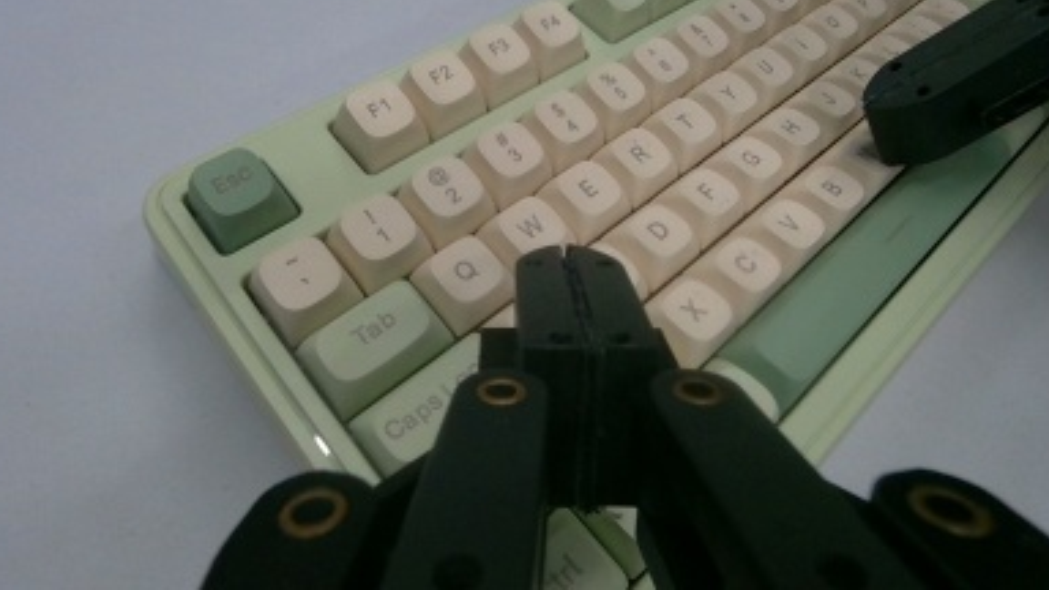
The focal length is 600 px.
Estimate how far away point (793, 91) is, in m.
0.177
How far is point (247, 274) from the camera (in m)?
0.127
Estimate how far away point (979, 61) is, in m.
0.136
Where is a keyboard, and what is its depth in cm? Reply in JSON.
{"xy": [629, 124], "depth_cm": 16.0}
